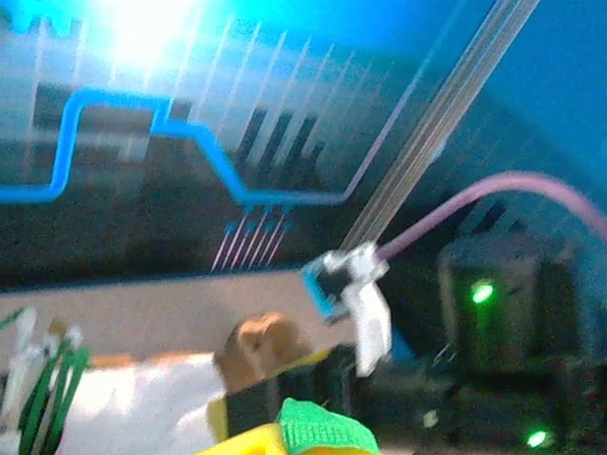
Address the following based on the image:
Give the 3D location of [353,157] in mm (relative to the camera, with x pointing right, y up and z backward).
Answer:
(79, 110, -862)

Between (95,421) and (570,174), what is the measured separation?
2.187 ft

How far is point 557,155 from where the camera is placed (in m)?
0.737

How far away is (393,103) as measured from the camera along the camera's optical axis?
81.7 centimetres

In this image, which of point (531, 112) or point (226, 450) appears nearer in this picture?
point (226, 450)

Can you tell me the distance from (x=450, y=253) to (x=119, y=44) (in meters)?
0.424

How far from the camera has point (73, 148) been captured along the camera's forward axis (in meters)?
0.601

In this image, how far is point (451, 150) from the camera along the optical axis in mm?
864

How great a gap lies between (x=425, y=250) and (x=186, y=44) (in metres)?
0.524

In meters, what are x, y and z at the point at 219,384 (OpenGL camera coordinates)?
(-0.104, -0.195, -0.644)

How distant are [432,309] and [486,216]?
0.185m

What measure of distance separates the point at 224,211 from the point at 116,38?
0.314 m

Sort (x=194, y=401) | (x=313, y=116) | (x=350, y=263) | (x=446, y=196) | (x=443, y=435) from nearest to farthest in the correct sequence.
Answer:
(x=443, y=435)
(x=350, y=263)
(x=194, y=401)
(x=313, y=116)
(x=446, y=196)

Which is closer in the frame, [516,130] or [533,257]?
[533,257]

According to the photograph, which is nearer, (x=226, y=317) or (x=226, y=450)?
(x=226, y=450)

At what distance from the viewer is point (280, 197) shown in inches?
33.17

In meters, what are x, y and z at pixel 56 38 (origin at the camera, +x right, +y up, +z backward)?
(-0.239, 0.182, -0.514)

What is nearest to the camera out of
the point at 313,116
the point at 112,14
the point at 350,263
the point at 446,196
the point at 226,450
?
the point at 226,450

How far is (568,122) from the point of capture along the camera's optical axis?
72.4 centimetres

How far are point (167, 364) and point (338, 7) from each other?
477 millimetres

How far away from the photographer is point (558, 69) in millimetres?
733

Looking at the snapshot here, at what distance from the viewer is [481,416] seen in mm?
284

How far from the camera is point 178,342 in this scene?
0.731 meters
